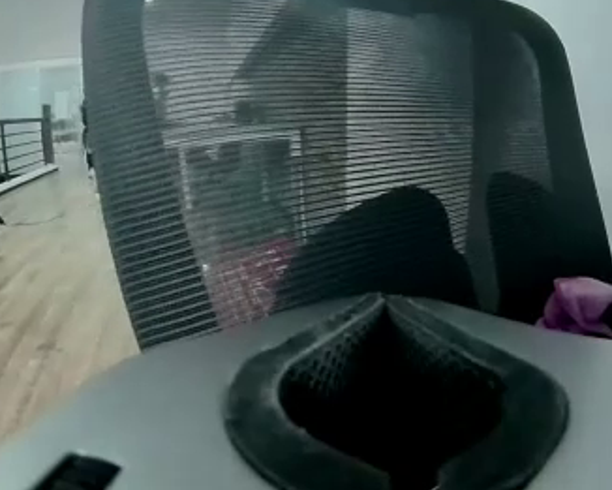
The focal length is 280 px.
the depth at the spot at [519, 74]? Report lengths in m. Roughly 0.196 meters.
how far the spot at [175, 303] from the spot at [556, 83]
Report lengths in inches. I'd say 16.3 inches.
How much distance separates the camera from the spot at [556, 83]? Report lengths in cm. About 20.7 centimeters.
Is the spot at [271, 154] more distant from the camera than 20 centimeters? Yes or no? no
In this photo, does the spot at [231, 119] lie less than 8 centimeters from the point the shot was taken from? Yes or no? no
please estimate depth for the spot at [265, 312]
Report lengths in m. Maybe 0.158 meters.
